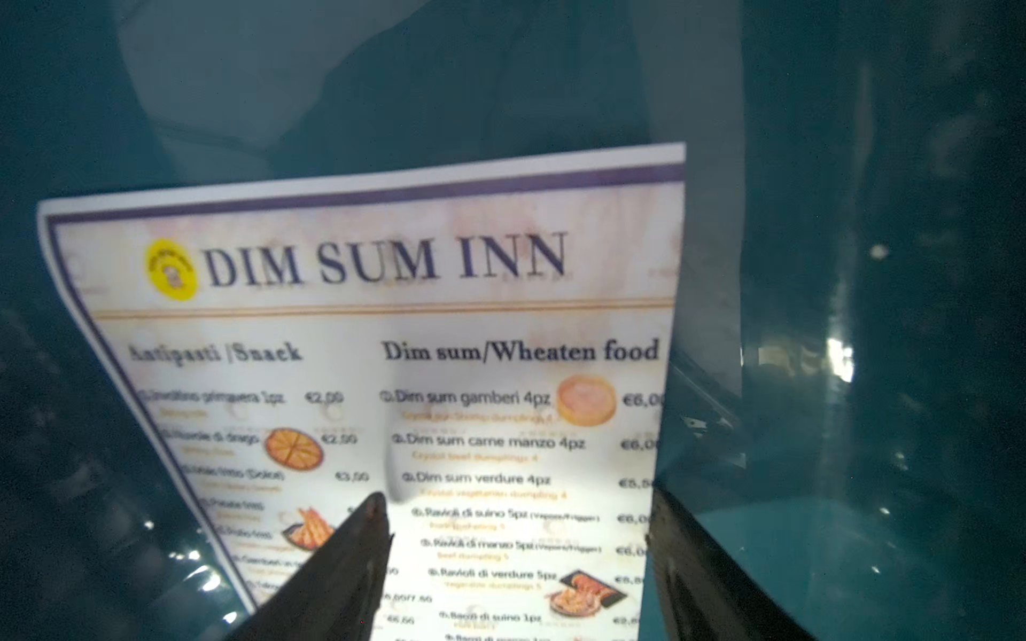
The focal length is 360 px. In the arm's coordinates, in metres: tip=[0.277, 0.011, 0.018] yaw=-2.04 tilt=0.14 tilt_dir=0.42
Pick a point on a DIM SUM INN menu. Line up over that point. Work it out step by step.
DIM SUM INN menu: at (407, 335)
Going straight down, the gripper lands at: (518, 513)
Error right in the image ≈ -0.024 m
Error up in the image ≈ 0.048 m
Image right, in the arm's axes = (cos(yaw), sin(yaw)) = (cos(-2.04), sin(-2.04)) = (-0.452, -0.892)
Image up, in the arm's axes = (-sin(yaw), cos(yaw)) = (0.892, -0.452)
Move = error right × image right + error up × image up = -0.024 × (-0.452, -0.892) + 0.048 × (0.892, -0.452) = (0.054, 0.000) m
Goal = tip + move = (0.277, 0.011) + (0.054, 0.000) = (0.331, 0.011) m
Distance to move = √(0.054² + 0.000²) = 0.054 m
Lined up before moving (within 0.02 m)? 0.054 ≥ 0.02, so no
